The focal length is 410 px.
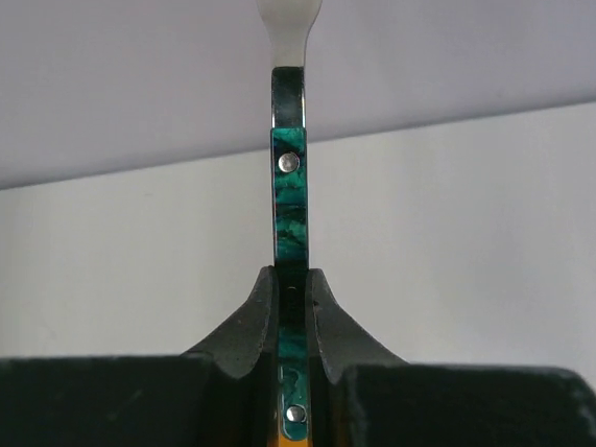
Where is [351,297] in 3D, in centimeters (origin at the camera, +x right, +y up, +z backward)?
(5.5, -7.5, -41.8)

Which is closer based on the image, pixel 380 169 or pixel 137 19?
pixel 137 19

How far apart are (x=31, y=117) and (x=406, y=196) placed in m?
0.37

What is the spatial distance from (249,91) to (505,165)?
0.880ft

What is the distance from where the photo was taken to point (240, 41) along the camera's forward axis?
0.988 feet

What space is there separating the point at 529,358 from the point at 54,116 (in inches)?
19.59

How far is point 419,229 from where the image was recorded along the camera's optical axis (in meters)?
0.42

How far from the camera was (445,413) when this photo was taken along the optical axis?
3.1 centimetres

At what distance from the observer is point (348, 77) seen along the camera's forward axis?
0.36m

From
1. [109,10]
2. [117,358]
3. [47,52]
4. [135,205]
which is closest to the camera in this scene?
[117,358]

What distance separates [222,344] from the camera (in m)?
0.08

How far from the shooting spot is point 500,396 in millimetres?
32

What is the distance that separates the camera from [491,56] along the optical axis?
34.4 centimetres

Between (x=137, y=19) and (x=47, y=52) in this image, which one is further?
(x=47, y=52)

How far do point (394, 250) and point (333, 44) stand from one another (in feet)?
0.69

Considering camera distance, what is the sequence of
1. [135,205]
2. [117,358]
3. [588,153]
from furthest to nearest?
[135,205]
[588,153]
[117,358]

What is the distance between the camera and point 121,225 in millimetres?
490

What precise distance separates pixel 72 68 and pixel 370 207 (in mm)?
296

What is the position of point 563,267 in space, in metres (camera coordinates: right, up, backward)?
(0.254, -0.043, -0.384)

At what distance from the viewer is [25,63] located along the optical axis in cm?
30.4

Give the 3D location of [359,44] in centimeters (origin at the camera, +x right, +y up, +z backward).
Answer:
(4.8, 14.0, -31.6)

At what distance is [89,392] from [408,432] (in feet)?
0.08

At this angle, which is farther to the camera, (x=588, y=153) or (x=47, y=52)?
(x=588, y=153)
